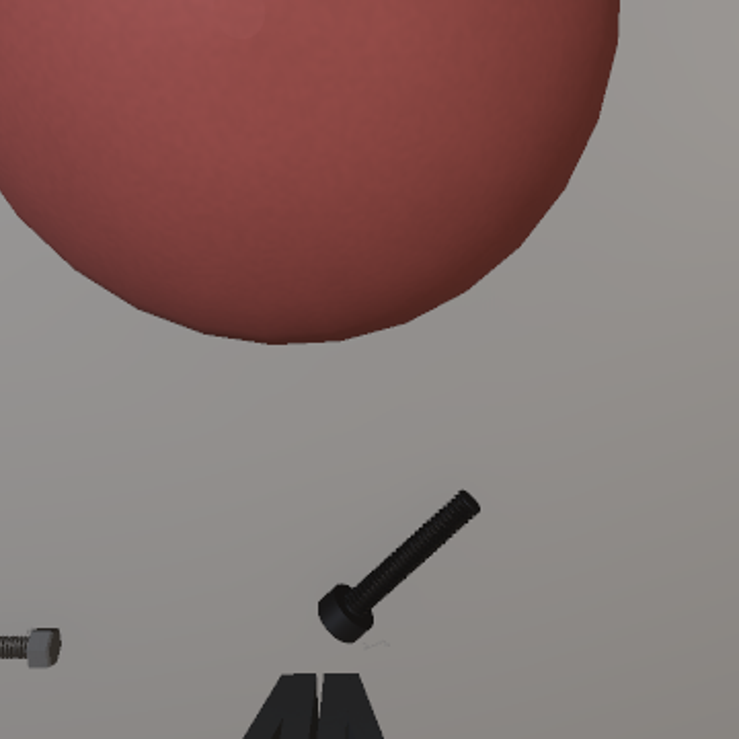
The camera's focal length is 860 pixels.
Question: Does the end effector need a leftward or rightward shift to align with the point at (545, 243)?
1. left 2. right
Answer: 2.

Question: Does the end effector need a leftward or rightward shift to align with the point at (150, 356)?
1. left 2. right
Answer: 1.

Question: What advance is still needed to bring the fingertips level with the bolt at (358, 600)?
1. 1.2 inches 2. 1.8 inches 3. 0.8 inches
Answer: 1.

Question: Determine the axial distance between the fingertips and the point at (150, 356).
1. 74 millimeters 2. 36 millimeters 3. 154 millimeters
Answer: 2.

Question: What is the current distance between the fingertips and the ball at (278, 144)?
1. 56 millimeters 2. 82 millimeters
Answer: 2.

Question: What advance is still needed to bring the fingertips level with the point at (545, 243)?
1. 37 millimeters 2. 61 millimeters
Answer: 1.

